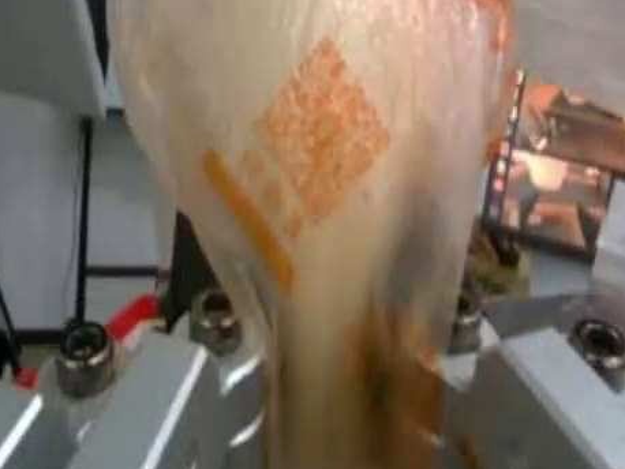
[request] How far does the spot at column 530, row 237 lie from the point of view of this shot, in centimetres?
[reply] 128.5 centimetres
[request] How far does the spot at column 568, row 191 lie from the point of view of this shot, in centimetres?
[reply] 127.7 centimetres
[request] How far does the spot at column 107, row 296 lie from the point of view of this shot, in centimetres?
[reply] 277.8 centimetres
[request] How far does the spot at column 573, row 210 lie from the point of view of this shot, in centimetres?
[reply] 127.4 centimetres
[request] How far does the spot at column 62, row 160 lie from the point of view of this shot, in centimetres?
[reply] 264.2 centimetres
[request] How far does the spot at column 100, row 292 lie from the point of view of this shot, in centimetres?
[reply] 280.6 centimetres
